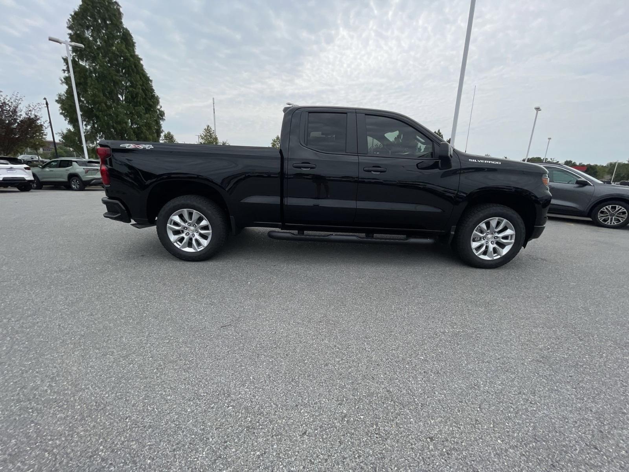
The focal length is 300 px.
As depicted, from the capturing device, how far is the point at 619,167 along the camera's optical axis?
262ft

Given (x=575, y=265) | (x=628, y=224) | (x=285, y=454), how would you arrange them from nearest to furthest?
(x=285, y=454)
(x=575, y=265)
(x=628, y=224)

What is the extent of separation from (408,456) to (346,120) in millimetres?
3543

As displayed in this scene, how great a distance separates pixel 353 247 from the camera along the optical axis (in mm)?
4863

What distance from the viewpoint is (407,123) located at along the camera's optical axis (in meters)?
3.88

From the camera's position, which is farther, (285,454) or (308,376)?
(308,376)

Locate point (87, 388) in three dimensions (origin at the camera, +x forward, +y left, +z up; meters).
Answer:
(1.79, 1.36, -0.91)

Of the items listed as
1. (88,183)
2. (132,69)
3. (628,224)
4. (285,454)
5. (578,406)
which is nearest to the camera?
(285,454)

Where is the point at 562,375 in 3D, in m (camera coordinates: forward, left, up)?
(2.03, -1.68, -0.95)

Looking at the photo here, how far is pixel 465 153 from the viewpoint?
155 inches

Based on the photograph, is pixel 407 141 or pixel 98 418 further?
pixel 407 141

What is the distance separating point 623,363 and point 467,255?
1.95 meters

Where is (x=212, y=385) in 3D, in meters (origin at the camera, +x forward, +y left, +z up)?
(1.85, 0.63, -0.92)

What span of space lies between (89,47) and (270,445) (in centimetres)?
3420

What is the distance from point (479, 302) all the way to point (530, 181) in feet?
6.36

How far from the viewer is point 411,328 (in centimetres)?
255

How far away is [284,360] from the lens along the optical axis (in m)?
2.10

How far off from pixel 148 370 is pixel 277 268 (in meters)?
2.02

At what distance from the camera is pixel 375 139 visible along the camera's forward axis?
3.87m

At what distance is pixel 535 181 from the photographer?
388cm

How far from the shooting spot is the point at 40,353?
82.0 inches

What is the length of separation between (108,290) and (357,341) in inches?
102

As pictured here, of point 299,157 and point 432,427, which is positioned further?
point 299,157
